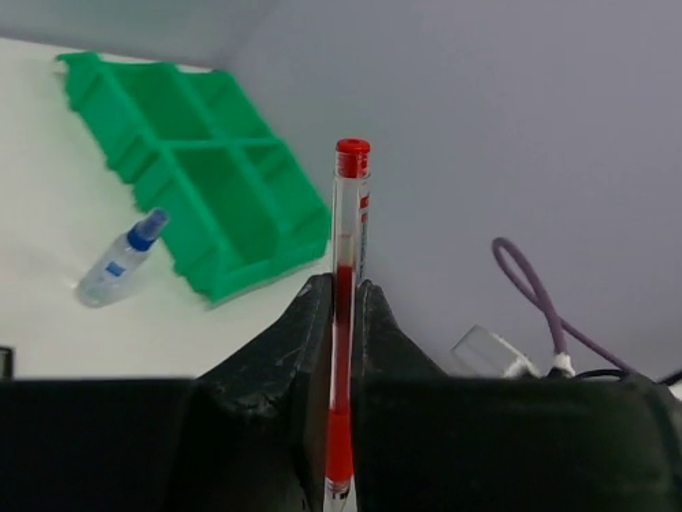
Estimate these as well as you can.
Which sits further from the lens, the spot at pixel (184,55) or the spot at pixel (244,296)? Tell me briefly.
the spot at pixel (184,55)

Which lies at the greater depth: the spot at pixel (378,284) or the spot at pixel (670,114)? Answer in a sentence.
I think the spot at pixel (378,284).

Distance of the spot at pixel (567,319) from the lens? Tell me briefly.
Roughly 76.9 cm from the viewpoint.

For the log: distance between the spot at pixel (184,55) and the spot at pixel (511,303)? Tell me briefly.
About 65.7 cm apart.

So which is further, the spot at pixel (645,132) or the spot at pixel (511,303)? Tell me briefly.
The spot at pixel (511,303), I'd say.

For the log: distance between the spot at pixel (378,284) and the spot at pixel (567,319)? Tell me briefly.
Close to 30.4 cm.

